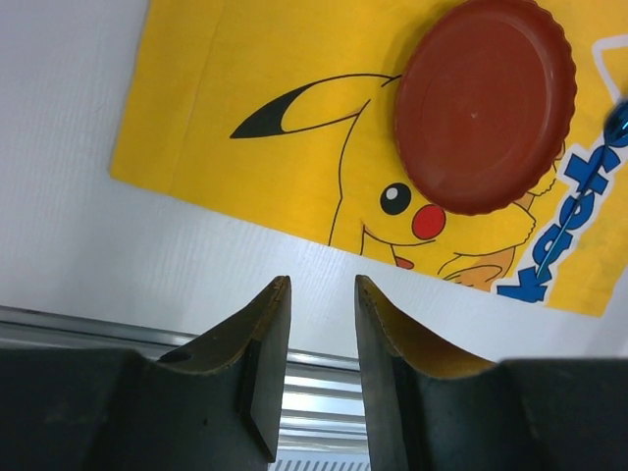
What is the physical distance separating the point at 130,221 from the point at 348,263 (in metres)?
0.184

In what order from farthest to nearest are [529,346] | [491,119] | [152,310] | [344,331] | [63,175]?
[529,346] > [344,331] > [491,119] > [152,310] > [63,175]

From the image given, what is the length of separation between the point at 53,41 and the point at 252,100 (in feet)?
0.418

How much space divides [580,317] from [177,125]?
0.496 metres

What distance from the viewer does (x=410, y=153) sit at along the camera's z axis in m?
0.322

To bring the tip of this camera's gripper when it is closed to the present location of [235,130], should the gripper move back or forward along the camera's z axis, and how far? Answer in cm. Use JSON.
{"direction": "forward", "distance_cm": 13.5}

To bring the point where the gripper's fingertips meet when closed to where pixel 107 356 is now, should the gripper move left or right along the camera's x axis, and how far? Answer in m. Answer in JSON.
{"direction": "left", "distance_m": 0.020}

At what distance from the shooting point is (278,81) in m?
0.281

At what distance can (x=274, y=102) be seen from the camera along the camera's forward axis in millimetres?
285

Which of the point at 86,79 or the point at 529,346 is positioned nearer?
the point at 86,79

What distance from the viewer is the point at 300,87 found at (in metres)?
0.287

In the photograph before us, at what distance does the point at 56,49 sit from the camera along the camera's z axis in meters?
0.239

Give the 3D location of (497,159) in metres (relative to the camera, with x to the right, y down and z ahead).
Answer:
(0.165, -0.071, 0.351)

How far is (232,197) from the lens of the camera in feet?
0.986

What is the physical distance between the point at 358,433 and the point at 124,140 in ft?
1.225

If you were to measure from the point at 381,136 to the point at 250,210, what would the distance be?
123mm

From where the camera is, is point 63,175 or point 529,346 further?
point 529,346

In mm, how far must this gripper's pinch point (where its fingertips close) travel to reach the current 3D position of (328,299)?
212

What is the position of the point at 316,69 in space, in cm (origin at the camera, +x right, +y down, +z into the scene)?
(-0.2, -12.5, 28.5)

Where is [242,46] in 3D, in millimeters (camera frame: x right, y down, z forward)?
(-53, -133, 267)

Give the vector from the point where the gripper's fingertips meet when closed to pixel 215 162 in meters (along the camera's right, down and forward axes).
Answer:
(-0.079, -0.075, 0.139)

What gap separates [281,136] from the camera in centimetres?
29.5

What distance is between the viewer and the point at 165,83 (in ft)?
0.857

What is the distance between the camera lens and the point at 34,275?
11.09 inches

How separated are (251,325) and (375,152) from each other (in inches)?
9.91

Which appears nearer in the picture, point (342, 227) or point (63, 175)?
point (63, 175)

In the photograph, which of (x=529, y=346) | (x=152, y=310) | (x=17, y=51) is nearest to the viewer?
(x=17, y=51)
